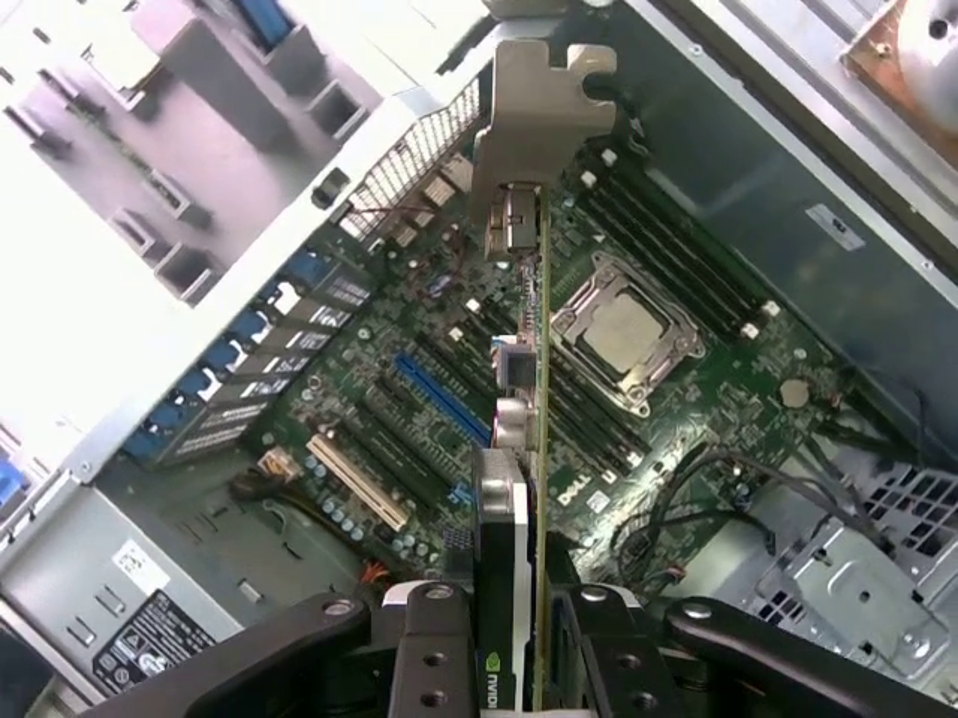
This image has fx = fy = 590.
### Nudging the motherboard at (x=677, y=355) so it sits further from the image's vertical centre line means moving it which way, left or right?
right

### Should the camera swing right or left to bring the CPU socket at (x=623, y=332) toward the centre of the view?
right

